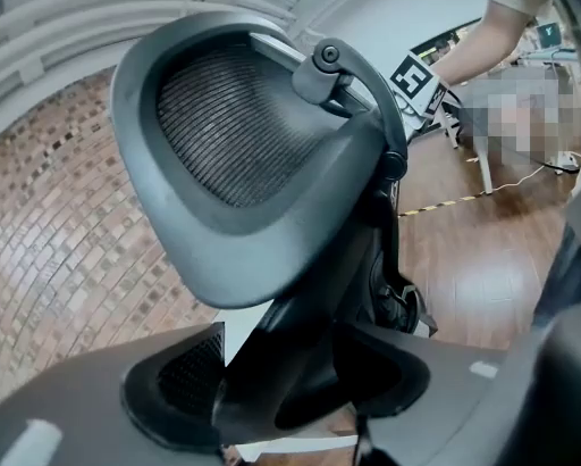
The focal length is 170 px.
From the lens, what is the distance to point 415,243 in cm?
121.1

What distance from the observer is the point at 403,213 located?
1.561m

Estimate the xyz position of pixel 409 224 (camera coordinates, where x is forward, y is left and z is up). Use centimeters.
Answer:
(140.3, -108.8, 8.7)

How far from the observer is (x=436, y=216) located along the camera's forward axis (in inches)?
48.11

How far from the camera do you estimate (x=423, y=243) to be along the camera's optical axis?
115.4 centimetres

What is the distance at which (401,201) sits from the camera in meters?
1.694

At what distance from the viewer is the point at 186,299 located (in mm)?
691

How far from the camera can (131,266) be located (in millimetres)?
560

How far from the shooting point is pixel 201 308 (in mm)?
724

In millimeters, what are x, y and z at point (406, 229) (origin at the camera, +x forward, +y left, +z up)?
(1390, -1052, 45)

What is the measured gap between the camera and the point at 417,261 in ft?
3.600

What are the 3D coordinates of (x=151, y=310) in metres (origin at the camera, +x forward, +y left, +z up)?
(0.578, 0.612, -0.339)
